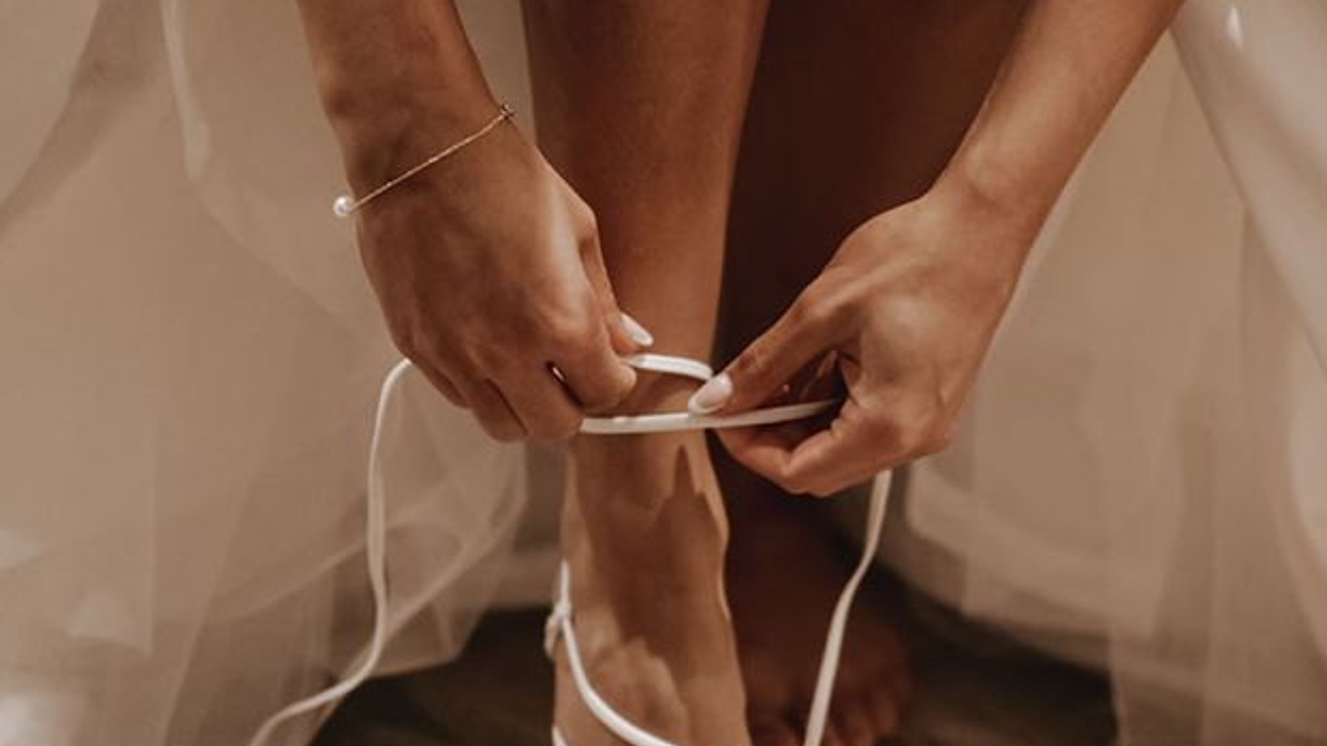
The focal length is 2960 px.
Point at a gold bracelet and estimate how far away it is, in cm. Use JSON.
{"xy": [419, 167], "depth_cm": 87.7}
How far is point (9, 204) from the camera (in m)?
1.001
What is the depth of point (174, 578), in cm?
103.6
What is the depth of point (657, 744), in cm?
98.5
